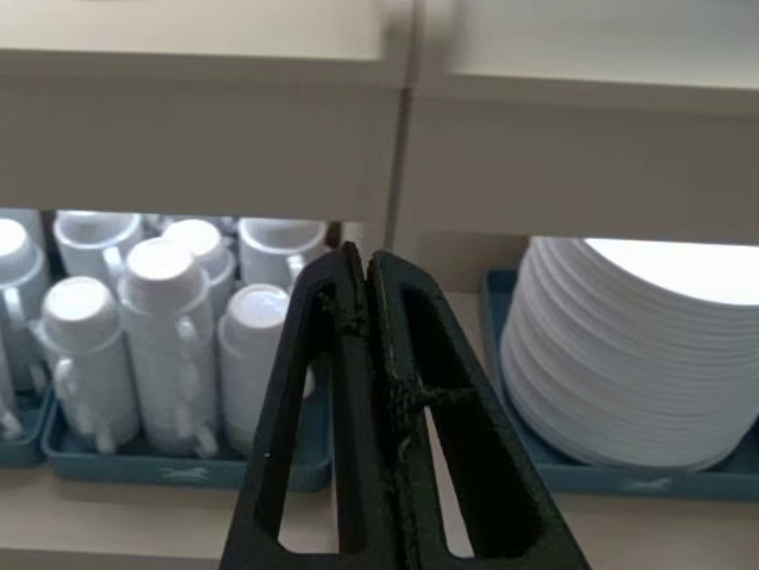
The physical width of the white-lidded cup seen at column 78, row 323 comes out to 6.8 centimeters.
